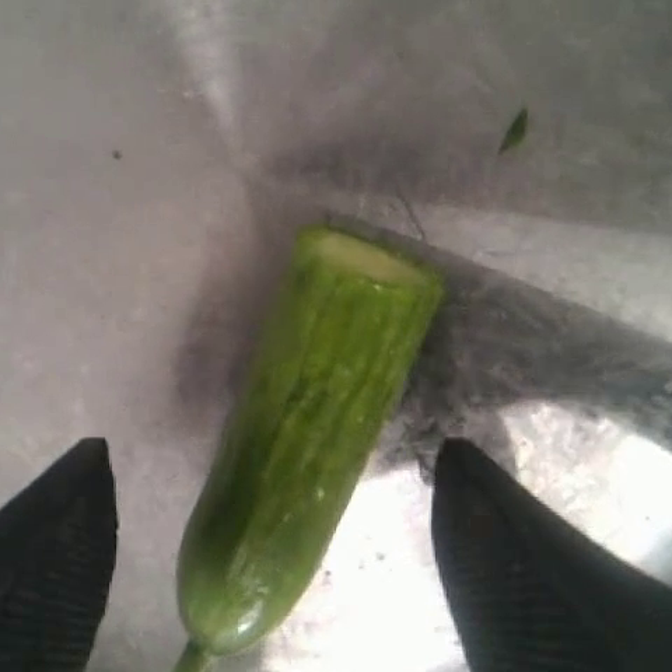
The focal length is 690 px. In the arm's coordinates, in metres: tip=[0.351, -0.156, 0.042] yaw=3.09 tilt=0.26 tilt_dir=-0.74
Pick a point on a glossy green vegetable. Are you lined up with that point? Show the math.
Glossy green vegetable: at (304, 448)
Where the gripper would land: (275, 488)
Error right in the picture ≈ 0.006 m
Error up in the picture ≈ 0.011 m
Picture right, in the arm's axes = (cos(yaw), sin(yaw)) = (cos(3.09), sin(3.09)) = (-0.999, 0.052)
Picture up, in the arm's axes = (-sin(yaw), cos(yaw)) = (-0.052, -0.999)
Move = error right * picture right + error up * picture up = 0.006 * (-0.999, 0.052) + 0.011 * (-0.052, -0.999) = (-0.007, -0.011) m
New position = tip + move = (0.351, -0.156) + (-0.007, -0.011) = (0.344, -0.167) m
Distance to move = sqrt((-0.007)^2 + (-0.011)^2) = 0.013 m
Lined up (within 0.02 m)? 0.013 < 0.02, so yes
